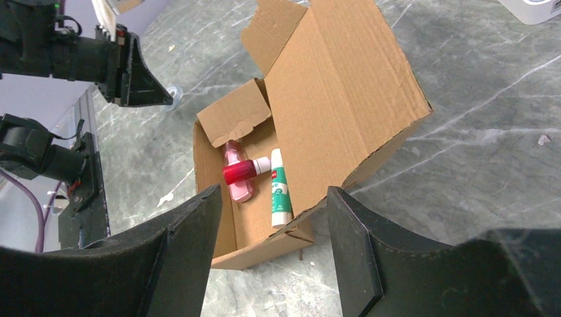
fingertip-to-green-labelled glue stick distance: 0.131 metres.
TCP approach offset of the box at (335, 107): 0.076 metres.
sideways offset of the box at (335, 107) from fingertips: Right: 0.041 metres.
